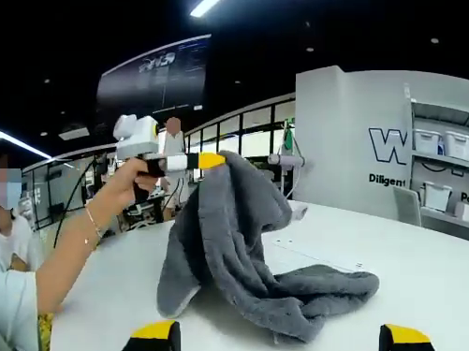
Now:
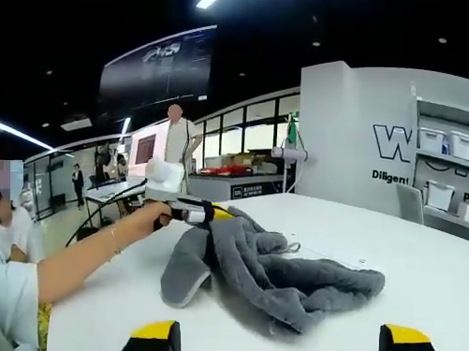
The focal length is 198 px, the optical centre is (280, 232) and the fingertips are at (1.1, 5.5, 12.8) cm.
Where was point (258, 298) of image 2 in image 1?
[255, 305]
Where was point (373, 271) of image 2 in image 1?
[368, 274]
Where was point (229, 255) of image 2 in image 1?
[223, 266]
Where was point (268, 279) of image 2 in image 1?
[263, 285]
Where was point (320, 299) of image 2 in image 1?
[319, 304]
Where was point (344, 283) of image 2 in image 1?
[339, 287]
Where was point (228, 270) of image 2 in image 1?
[222, 279]
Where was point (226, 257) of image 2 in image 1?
[219, 268]
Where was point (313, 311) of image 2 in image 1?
[313, 317]
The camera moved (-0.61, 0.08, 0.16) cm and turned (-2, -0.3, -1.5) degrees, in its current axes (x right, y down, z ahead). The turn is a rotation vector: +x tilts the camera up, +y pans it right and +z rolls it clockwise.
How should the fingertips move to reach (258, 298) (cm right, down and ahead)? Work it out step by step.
In image 1: (255, 305)
Lens distortion: small
Without the rotation = (255, 305) rotated by (2, 0.3, 1.5) degrees = (255, 297)
Parallax in x = 255 - 258 = -3 px, too small to triangulate
Depth ≈ 22.1 cm
Right of the camera ≈ -2.5 cm
Down from the camera ≈ 7.6 cm
Offset = (right, down, depth) - fingertips = (-2.5, 7.6, 22.1) - (1.1, 5.5, 12.8) = (-3.6, 2.1, 9.3) cm
Between the fingers? no
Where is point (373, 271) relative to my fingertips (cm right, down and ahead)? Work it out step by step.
In image 1: (368, 274)
Lens distortion: too large to triangulate
Depth ≈ 29.5 cm
Right of the camera ≈ 15.4 cm
Down from the camera ≈ 6.4 cm
Offset = (right, down, depth) - fingertips = (15.4, 6.4, 29.5) - (1.1, 5.5, 12.8) = (14.3, 0.9, 16.7) cm
Between the fingers? no
